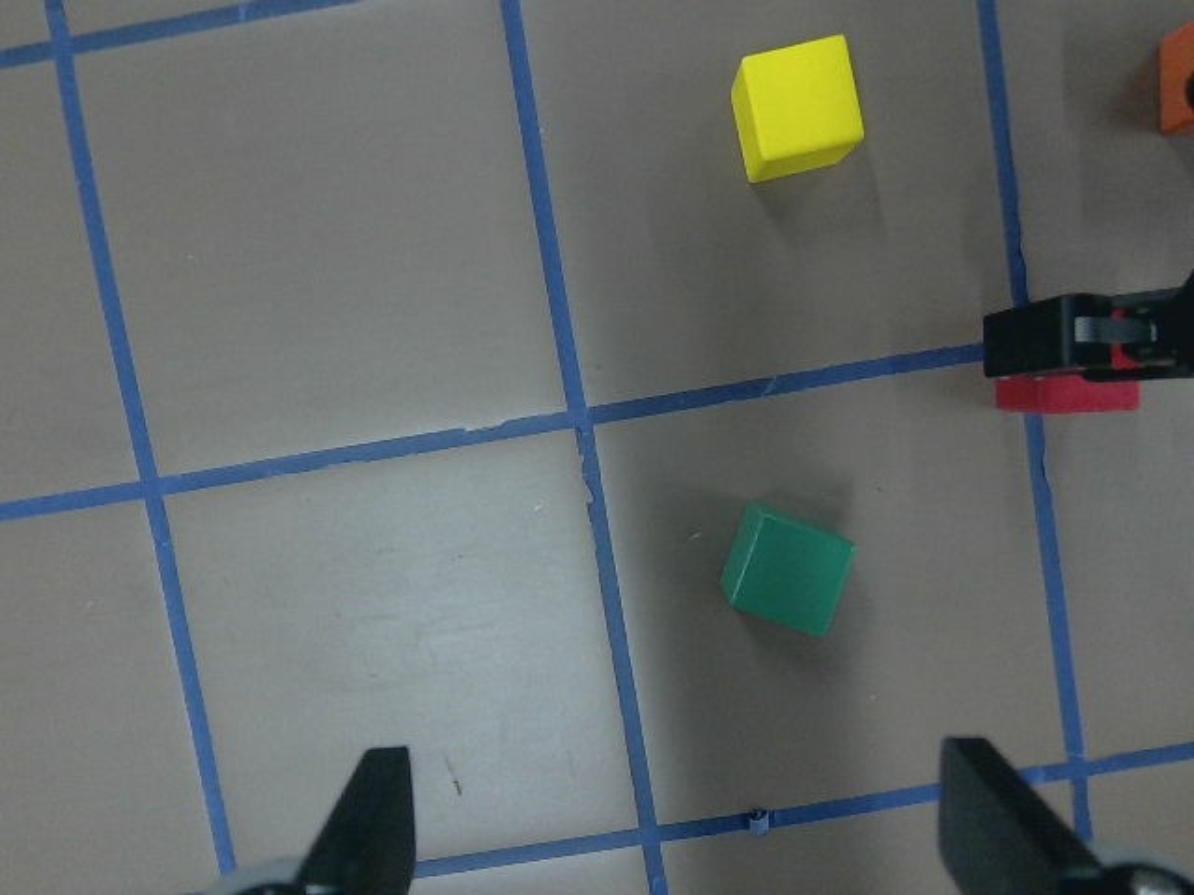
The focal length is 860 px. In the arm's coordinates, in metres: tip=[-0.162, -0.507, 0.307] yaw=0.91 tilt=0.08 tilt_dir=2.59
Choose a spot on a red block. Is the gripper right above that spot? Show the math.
Red block: pixel (1017, 392)
Spot straight below the gripper: (635, 534)
Error right in the image ≈ 0.195 m
Error up in the image ≈ 0.072 m
Image right, in the arm's axes = (cos(yaw), sin(yaw)) = (cos(0.91), sin(0.91)) = (0.614, 0.790)
Image up, in the arm's axes = (-sin(yaw), cos(yaw)) = (-0.790, 0.614)
Move = error right × image right + error up × image up = 0.195 × (0.614, 0.790) + 0.072 × (-0.790, 0.614) = (0.063, 0.198) m
Target = tip + move = (-0.162, -0.507) + (0.063, 0.198) = (-0.099, -0.309) m
Length of the move = √(0.063² + 0.198²) = 0.208 m
Lined up (within 0.02 m)? 0.208 ≥ 0.02, so no
